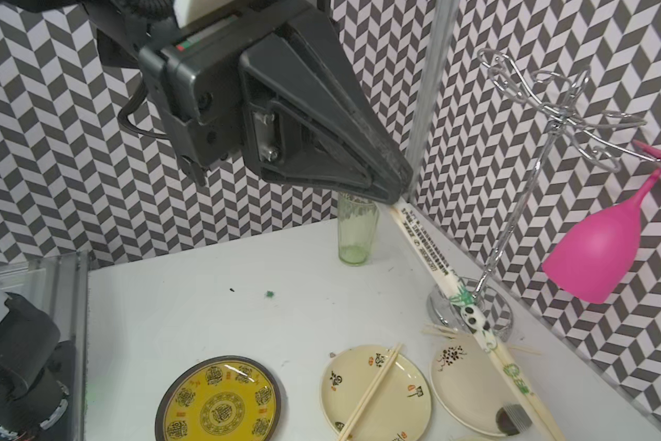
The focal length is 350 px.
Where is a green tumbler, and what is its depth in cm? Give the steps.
Pixel: (358, 233)
Edge pixels: (337, 228), (377, 229)
Span in pixels = √((377 - 337)² + (229 - 228)²) = 40 px
True span ≈ 7.4 cm
Depth = focal length · true span / span in pixels = 350 · 7.4 / 40 = 64.8 cm
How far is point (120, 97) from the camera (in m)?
0.539
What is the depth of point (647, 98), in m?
0.440
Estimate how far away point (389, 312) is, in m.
0.632
